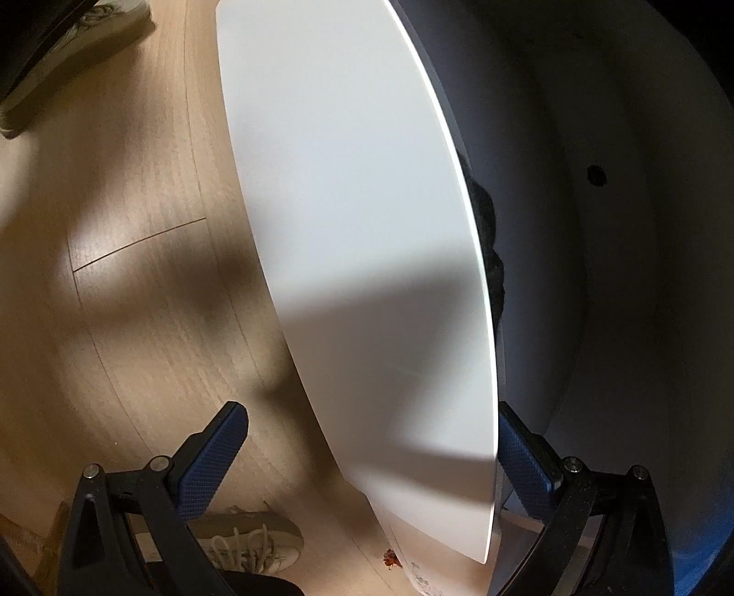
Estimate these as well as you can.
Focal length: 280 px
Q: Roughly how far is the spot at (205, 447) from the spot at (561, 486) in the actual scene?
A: ~0.112 metres.
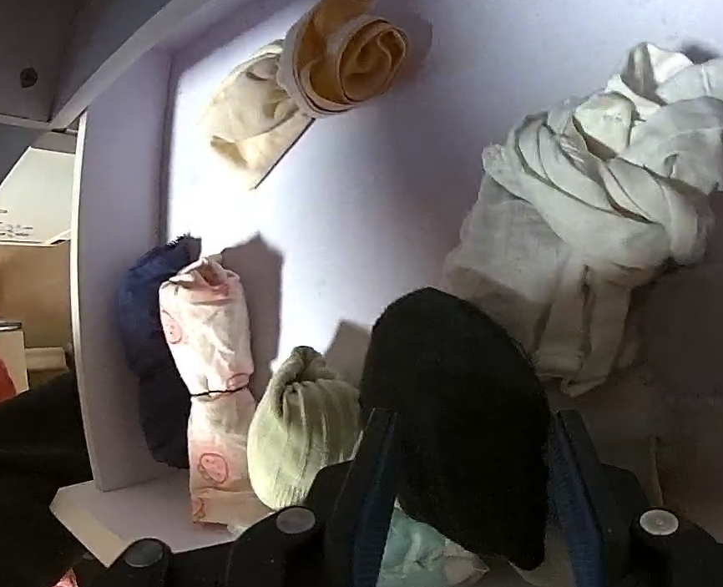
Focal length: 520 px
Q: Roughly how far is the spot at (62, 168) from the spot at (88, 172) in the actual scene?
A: ~0.087 metres.
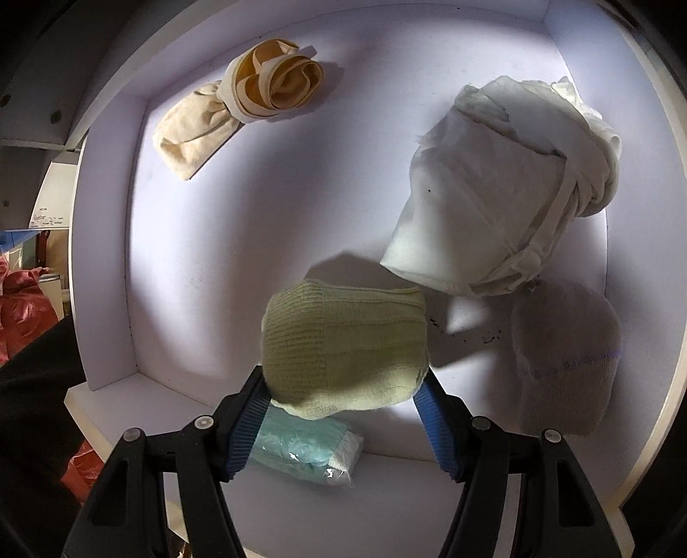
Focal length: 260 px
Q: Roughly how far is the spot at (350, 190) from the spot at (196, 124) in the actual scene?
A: ~0.143 metres.
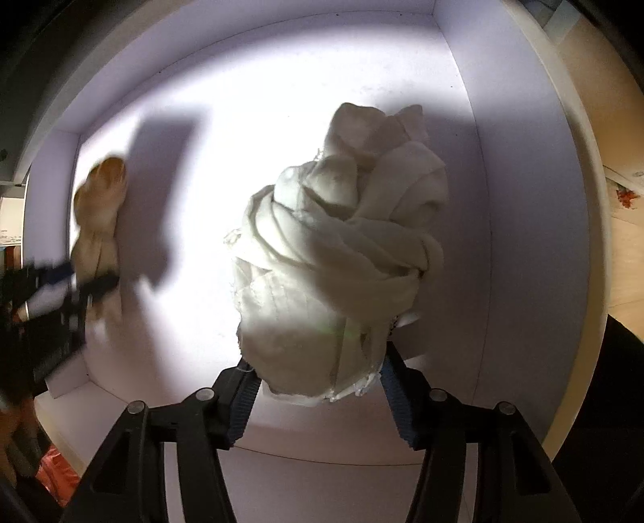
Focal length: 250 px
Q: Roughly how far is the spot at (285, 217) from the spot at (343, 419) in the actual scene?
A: ~0.127 metres.
